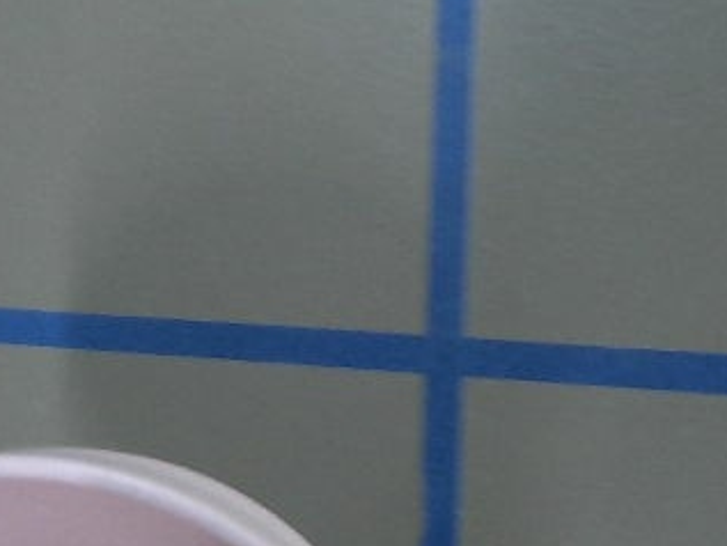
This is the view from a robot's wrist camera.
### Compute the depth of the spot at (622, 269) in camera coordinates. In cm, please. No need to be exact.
27 cm.

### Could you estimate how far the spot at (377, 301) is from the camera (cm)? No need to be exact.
28 cm.

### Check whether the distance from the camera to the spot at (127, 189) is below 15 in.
Yes.

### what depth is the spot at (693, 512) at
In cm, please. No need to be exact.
26 cm.

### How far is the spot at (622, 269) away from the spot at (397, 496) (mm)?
82 mm.

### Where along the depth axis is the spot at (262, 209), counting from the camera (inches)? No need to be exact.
11 in.

